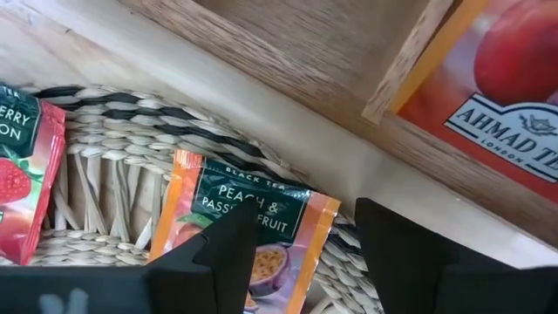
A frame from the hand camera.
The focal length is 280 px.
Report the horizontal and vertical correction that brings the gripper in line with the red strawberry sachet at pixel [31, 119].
11.3 centimeters left, 3.1 centimeters up.
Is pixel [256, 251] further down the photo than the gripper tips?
Yes.
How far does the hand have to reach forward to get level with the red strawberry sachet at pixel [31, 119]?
Approx. 1.8 centimeters.
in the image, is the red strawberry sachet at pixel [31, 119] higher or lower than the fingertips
Higher.
